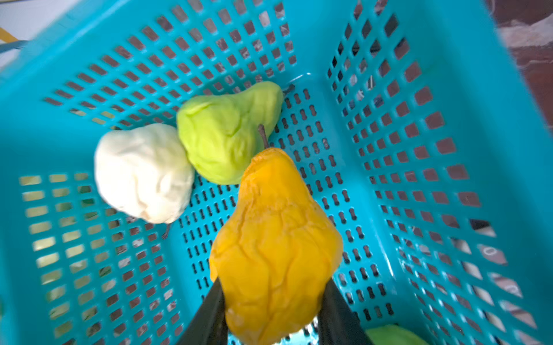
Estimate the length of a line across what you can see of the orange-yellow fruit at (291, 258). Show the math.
Physical span: about 5.0 cm
Edges: (221, 228), (331, 276)
Span in pixels = sqrt((331 - 221)^2 + (276 - 228)^2) = 120 px
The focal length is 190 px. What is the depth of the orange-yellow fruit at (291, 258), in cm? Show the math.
Distance = focal length * physical span / span in pixels = 190 * 5.0 / 120 = 7.9 cm
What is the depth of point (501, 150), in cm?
6.0
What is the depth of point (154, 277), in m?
0.178
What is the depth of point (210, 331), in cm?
6.3
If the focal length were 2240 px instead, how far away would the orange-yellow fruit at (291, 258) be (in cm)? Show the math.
Distance = focal length * physical span / span in pixels = 2240 * 5.0 / 120 = 93.3 cm
